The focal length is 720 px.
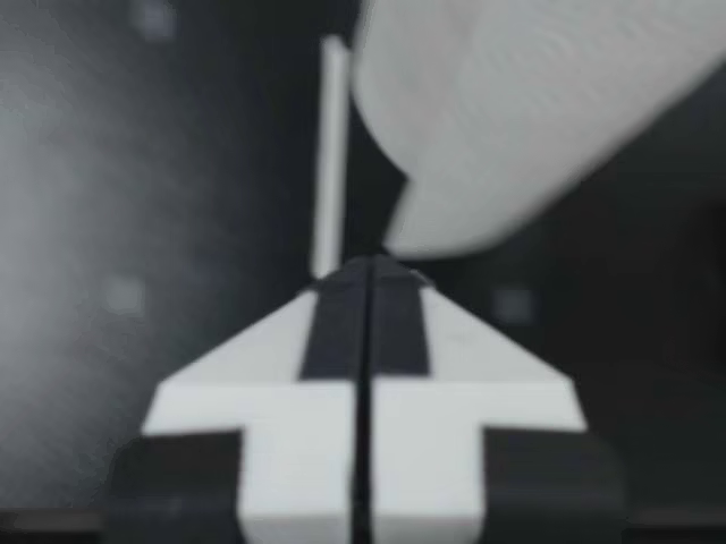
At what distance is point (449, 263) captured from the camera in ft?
1.351

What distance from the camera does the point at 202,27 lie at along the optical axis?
418 mm

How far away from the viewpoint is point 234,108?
412mm

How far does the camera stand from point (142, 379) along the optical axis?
15.15 inches

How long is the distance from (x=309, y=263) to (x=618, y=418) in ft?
0.645

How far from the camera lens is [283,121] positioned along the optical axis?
0.414 metres

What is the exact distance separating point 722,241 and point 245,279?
11.14 inches

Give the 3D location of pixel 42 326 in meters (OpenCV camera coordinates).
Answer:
(-0.168, 0.024, 0.383)

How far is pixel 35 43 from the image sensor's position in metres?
0.406

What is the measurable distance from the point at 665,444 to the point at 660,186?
152 millimetres

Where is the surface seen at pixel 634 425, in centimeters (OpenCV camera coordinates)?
(15.7, 8.2, 41.1)

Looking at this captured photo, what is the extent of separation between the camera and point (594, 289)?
1.376ft

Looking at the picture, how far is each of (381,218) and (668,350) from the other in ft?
0.603

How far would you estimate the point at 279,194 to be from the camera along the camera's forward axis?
1.338ft
